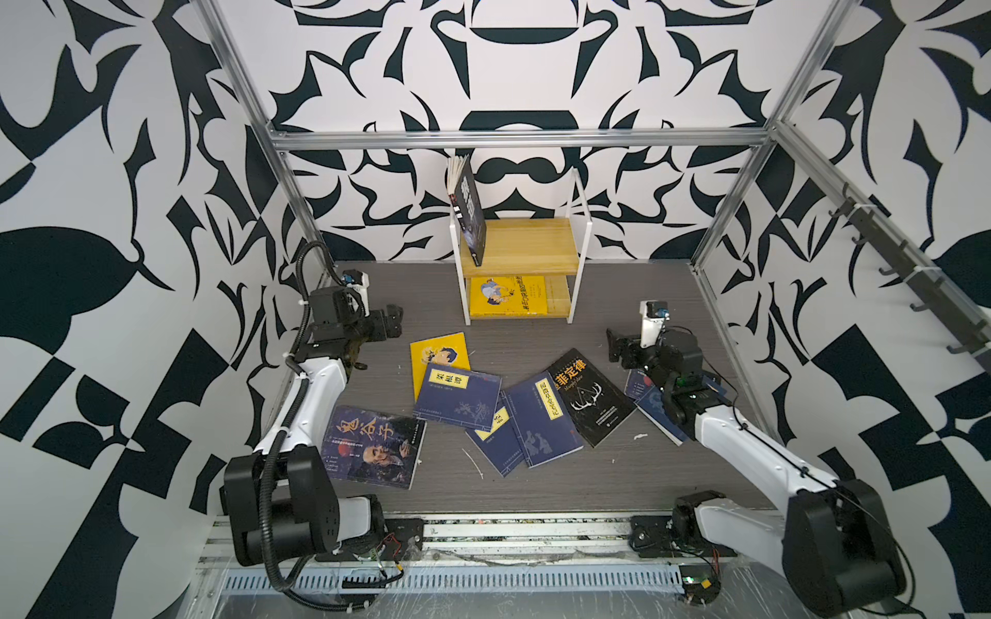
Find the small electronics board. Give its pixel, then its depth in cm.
(701, 585), 71.3 cm
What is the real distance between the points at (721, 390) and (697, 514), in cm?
37.7
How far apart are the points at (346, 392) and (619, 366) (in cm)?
67.8
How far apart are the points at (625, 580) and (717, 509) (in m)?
0.234
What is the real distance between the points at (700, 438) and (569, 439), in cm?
32.0
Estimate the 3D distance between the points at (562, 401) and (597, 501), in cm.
21.4
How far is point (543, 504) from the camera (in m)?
0.798
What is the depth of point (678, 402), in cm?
64.2
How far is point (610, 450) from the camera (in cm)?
87.2
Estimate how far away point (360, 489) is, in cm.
82.0
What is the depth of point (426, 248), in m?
1.247
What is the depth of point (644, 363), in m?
0.751
